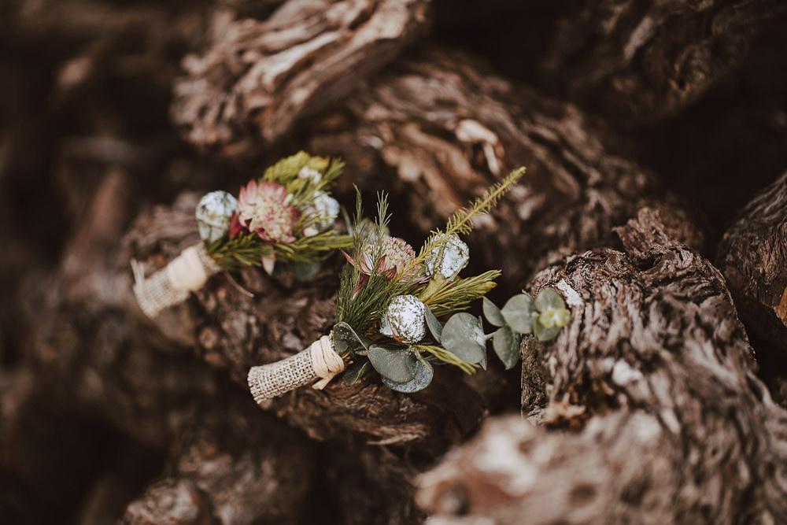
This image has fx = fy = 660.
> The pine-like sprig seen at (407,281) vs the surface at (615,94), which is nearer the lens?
the pine-like sprig seen at (407,281)
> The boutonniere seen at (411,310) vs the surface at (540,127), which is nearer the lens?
the boutonniere seen at (411,310)
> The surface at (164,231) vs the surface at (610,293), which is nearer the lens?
the surface at (610,293)
